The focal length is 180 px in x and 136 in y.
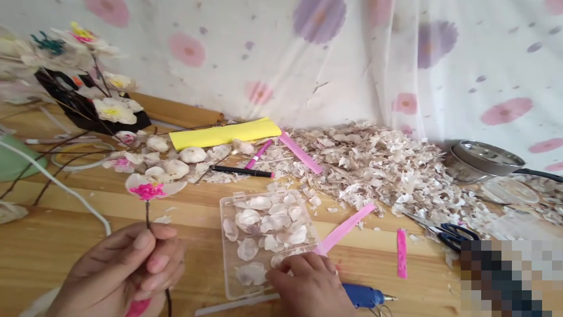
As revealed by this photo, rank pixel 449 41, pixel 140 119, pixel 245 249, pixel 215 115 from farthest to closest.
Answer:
1. pixel 215 115
2. pixel 140 119
3. pixel 449 41
4. pixel 245 249

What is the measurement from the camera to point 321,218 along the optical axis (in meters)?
0.344

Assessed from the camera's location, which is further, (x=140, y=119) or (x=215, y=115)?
(x=215, y=115)

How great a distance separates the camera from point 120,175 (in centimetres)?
34.9

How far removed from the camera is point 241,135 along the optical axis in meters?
0.478

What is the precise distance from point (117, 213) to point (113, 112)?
0.714ft

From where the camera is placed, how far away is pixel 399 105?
0.429 m

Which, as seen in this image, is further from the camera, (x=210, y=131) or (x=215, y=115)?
(x=215, y=115)

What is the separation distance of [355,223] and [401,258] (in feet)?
0.348

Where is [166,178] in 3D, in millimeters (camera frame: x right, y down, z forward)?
(-205, 47, 342)

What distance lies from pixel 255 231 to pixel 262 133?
317mm

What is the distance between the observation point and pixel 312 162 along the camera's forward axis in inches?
17.19

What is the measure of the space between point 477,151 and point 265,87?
0.659m

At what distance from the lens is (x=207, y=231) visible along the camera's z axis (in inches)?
11.82

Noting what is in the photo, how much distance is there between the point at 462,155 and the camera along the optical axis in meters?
0.458

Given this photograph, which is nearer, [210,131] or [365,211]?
[365,211]

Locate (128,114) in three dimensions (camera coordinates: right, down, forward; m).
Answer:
(-0.259, -0.098, 0.337)

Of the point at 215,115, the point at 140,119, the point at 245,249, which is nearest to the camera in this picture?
the point at 245,249

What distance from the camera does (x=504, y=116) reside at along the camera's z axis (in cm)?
43.2

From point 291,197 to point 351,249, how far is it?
0.161m

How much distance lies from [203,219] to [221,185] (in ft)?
0.287

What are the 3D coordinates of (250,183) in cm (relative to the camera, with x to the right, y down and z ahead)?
(-6.4, 7.1, 38.9)

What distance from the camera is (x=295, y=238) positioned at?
29.5 cm
